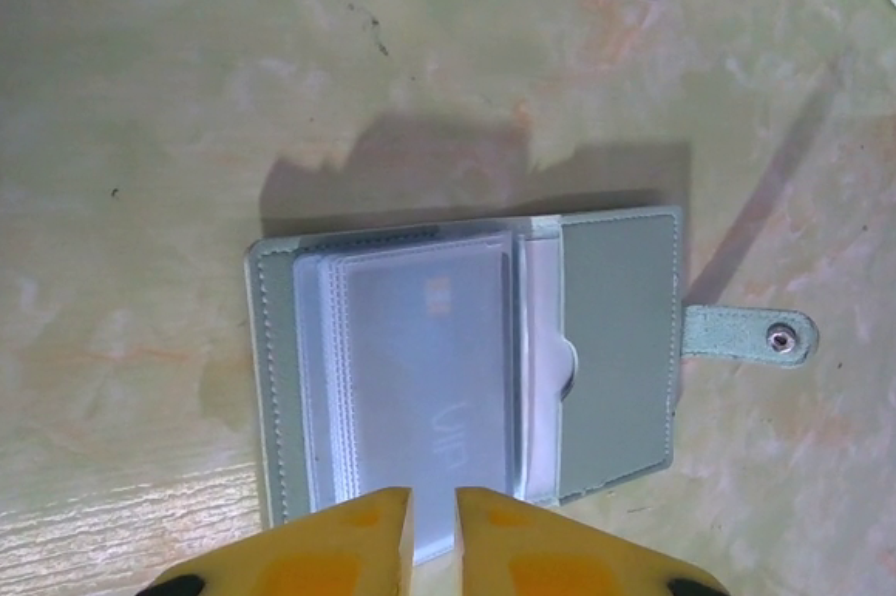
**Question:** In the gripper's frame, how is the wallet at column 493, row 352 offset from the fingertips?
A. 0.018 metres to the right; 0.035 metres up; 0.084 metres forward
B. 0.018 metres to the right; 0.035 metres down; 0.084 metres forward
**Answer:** B.

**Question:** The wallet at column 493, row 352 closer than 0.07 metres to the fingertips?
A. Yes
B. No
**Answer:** B.

